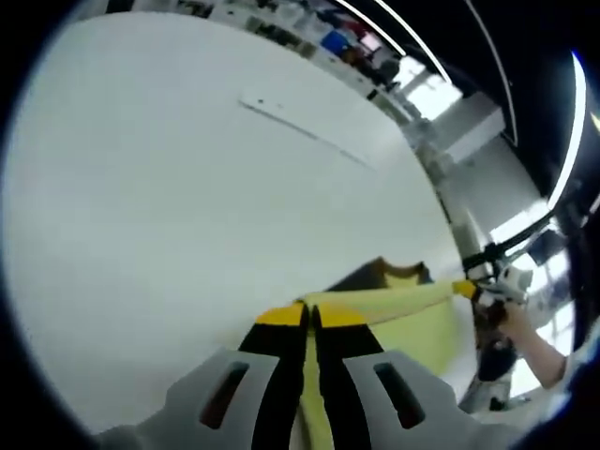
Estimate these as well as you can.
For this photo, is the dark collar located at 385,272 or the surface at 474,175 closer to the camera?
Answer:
Pretty sure it's the dark collar located at 385,272.
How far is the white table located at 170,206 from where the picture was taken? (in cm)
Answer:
Somewhere near 12.2 cm.
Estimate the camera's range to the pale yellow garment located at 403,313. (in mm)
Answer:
Close to 201 mm.
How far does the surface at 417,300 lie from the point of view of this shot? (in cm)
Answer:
Looks like 22.0 cm.
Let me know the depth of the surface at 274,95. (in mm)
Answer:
290 mm or so.
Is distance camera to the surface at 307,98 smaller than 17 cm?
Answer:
No.
